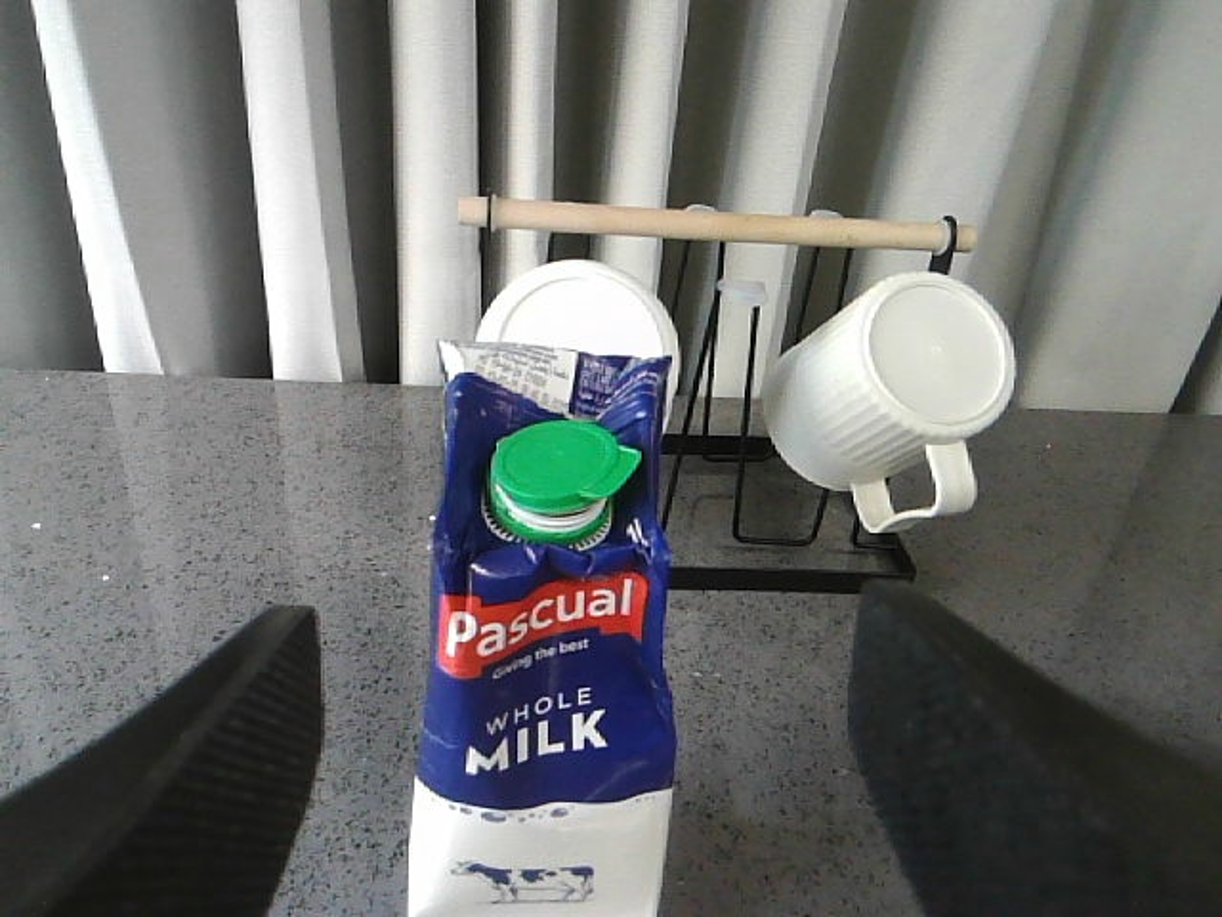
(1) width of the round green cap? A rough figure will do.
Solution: Approx. 34 mm
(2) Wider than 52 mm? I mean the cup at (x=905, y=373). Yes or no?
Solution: Yes
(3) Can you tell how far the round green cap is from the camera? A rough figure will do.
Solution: Approx. 215 mm
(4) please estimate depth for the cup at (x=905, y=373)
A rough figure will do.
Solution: Approx. 389 mm
